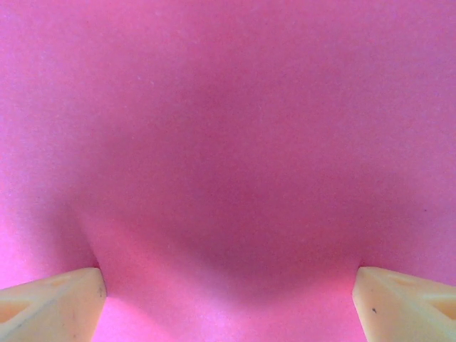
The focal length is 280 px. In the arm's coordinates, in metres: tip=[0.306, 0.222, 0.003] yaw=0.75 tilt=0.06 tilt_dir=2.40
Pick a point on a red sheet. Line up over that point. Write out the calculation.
Red sheet: at (226, 154)
Going straight down, the gripper lands at: (230, 279)
Error right in the picture ≈ -0.001 m
Error up in the picture ≈ 0.046 m
Picture right, in the arm's axes = (cos(yaw), sin(yaw)) = (cos(0.75), sin(0.75)) = (0.732, 0.682)
Picture up, in the arm's axes = (-sin(yaw), cos(yaw)) = (-0.682, 0.732)
Move = error right × picture right + error up × picture up = -0.001 × (0.732, 0.682) + 0.046 × (-0.682, 0.732) = (-0.032, 0.033) m
Goal = tip + move = (0.306, 0.222) + (-0.032, 0.033) = (0.274, 0.255) m
Distance to move = √((-0.032)² + 0.033²) = 0.046 m
Lined up before moving (within 0.02 m)? 0.046 ≥ 0.02, so no
